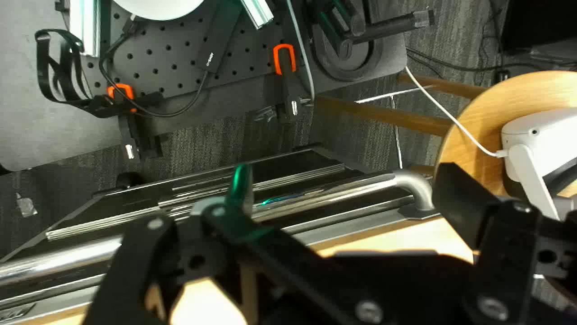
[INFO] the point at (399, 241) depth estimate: 39.5 cm
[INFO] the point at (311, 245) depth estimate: 38.7 cm
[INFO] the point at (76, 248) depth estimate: 38.1 cm
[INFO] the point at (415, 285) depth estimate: 8.3 cm
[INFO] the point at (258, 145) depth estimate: 136.7 cm
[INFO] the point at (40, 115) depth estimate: 43.3 cm
